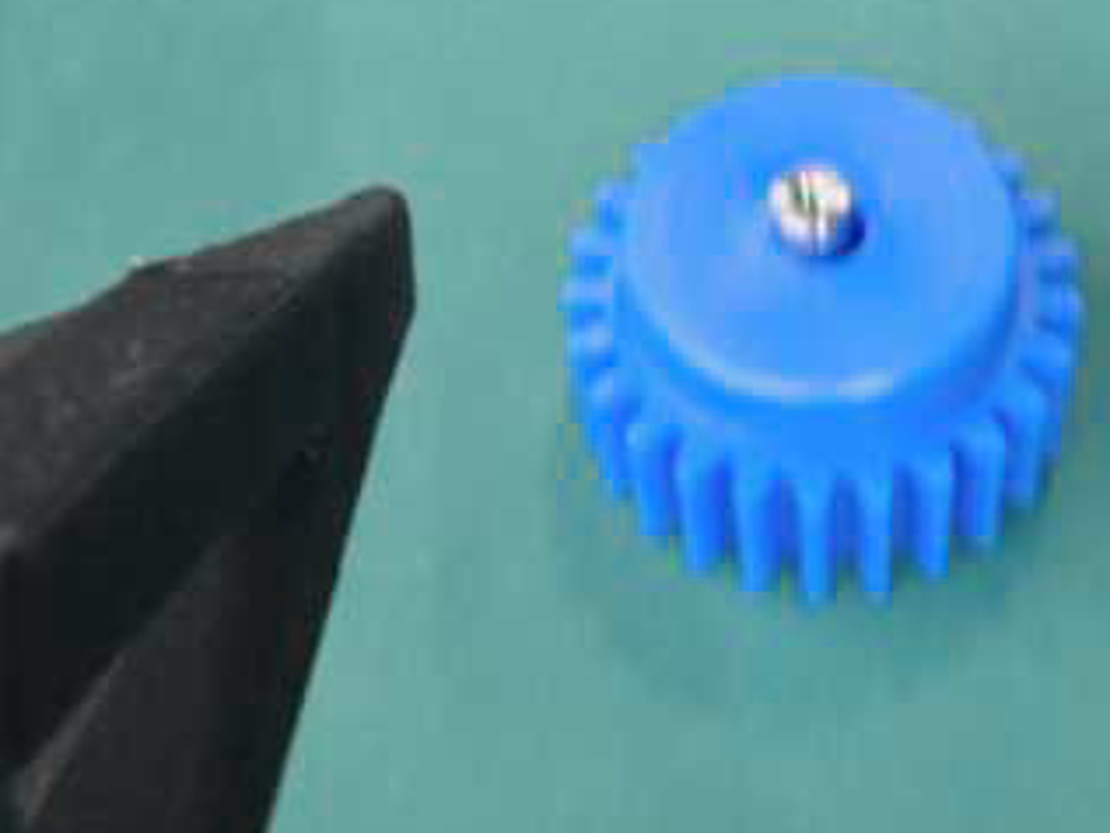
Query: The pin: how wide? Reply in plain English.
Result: The width across the pin works out to 13 mm.
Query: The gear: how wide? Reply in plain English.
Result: The width across the gear works out to 78 mm.
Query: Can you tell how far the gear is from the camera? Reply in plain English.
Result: Looking through the camera, the gear is about 325 mm away.
